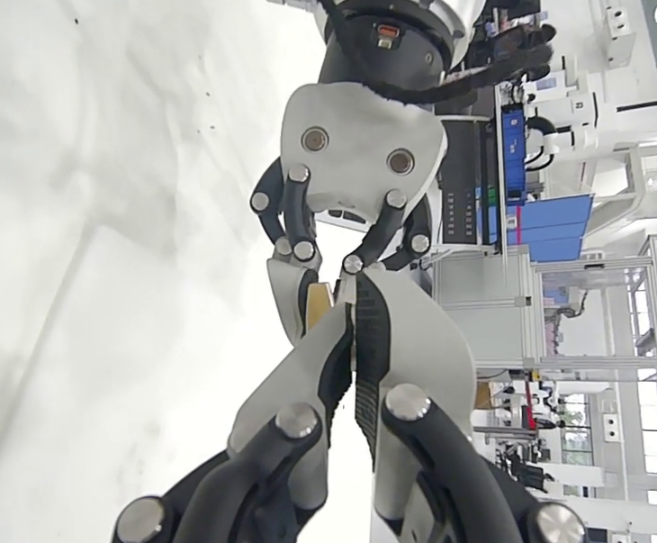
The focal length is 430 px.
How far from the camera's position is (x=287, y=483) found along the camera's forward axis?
80mm

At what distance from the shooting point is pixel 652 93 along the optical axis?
16.958 ft

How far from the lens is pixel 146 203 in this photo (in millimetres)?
254

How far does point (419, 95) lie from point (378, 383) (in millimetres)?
135

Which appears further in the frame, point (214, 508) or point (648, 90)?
point (648, 90)

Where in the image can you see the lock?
[319, 300]

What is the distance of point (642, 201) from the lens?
215.57 inches

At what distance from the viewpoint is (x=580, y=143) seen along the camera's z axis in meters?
3.399

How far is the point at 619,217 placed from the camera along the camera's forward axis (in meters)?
5.543

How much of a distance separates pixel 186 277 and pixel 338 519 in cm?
30.9

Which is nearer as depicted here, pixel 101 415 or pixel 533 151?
pixel 101 415

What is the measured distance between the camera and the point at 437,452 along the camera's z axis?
0.250 feet

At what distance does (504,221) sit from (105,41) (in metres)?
2.748

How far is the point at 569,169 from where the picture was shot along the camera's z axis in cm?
550.3

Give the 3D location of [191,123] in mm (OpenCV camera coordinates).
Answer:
(-91, -100, 294)

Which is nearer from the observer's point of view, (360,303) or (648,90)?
(360,303)

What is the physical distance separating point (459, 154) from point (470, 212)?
0.451 m

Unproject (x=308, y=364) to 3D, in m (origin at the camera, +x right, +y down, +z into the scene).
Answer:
(-0.004, 0.022, 0.104)
